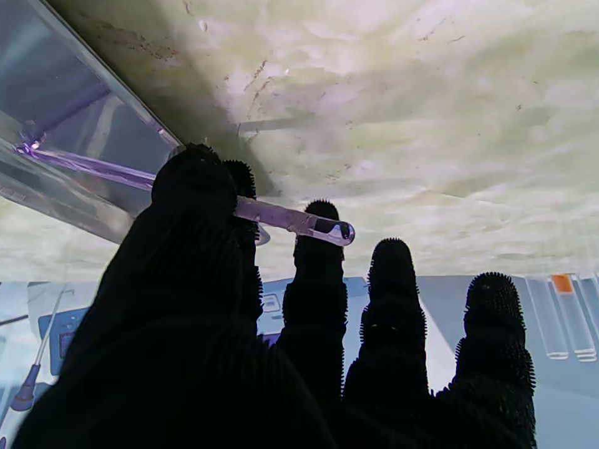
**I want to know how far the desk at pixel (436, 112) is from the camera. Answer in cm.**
13.6 centimeters

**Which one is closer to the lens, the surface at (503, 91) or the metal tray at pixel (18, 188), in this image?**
The surface at (503, 91)

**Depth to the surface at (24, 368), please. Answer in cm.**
56.2 centimeters

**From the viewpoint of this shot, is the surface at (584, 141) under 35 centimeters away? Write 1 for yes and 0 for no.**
1

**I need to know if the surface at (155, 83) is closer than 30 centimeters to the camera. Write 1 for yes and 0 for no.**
1

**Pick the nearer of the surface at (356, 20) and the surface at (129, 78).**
The surface at (356, 20)

